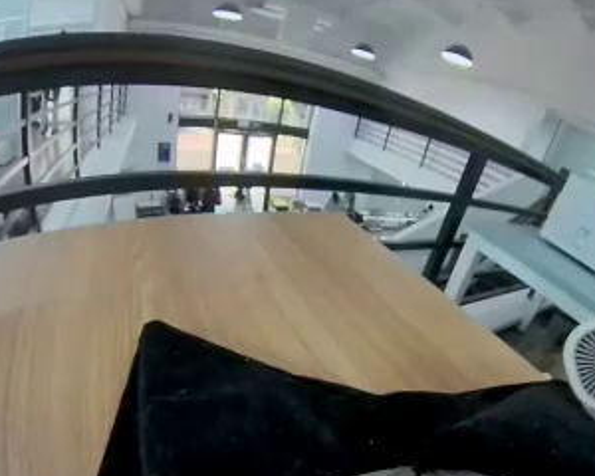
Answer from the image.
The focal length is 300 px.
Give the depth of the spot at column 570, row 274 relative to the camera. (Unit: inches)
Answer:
24.4 inches
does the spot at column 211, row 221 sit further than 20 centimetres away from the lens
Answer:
yes
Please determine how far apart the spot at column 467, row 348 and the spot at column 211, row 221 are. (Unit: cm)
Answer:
41.9 centimetres
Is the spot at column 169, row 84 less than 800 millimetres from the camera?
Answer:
yes
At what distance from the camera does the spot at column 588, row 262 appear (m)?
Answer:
0.670 metres
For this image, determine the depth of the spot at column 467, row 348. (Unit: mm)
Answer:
285 millimetres
